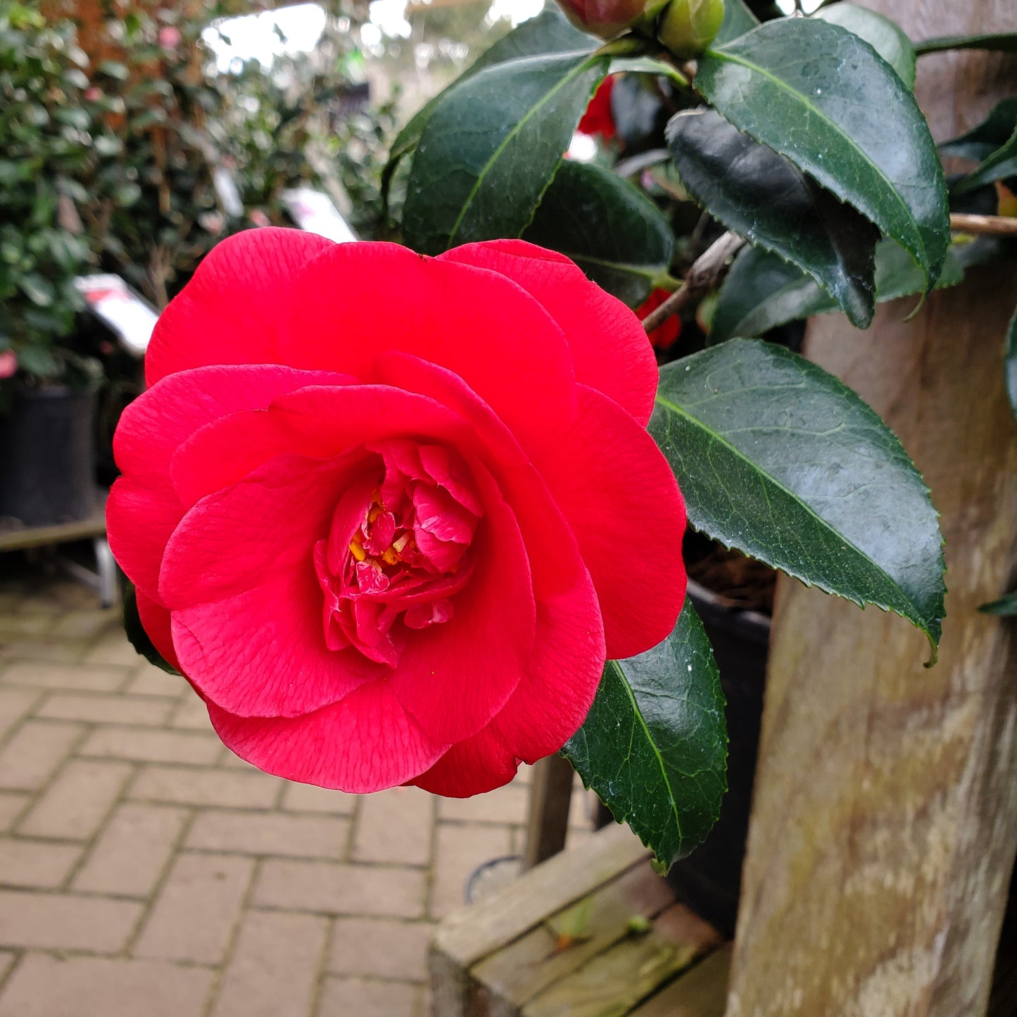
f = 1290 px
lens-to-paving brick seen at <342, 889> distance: 154.9 cm.
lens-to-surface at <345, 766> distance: 50.7 cm.
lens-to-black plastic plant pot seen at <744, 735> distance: 92.4 cm.
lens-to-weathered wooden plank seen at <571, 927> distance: 95.5 cm.
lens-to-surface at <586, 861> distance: 103.6 cm.
